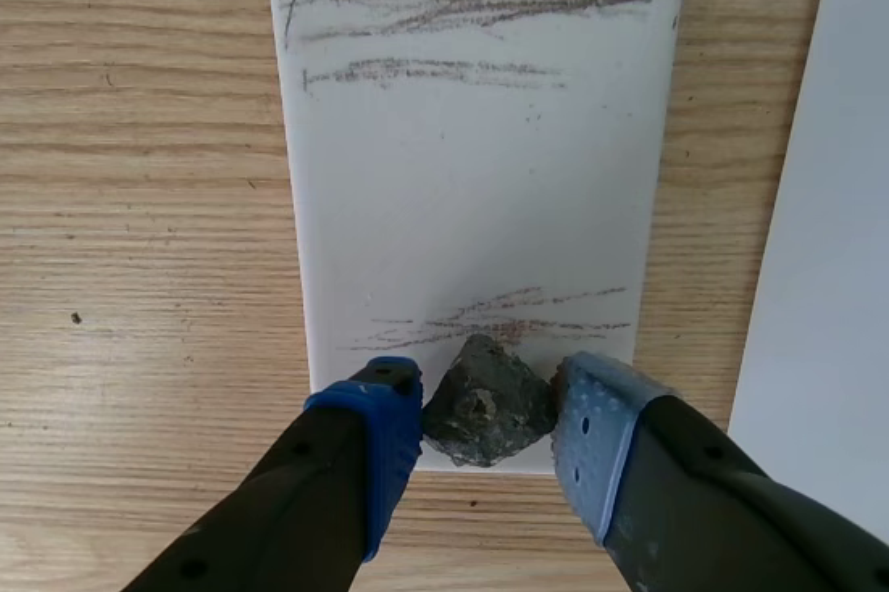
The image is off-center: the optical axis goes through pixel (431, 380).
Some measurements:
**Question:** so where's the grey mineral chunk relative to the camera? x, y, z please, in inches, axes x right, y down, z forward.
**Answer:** (0.5, 0.2, 4.9)

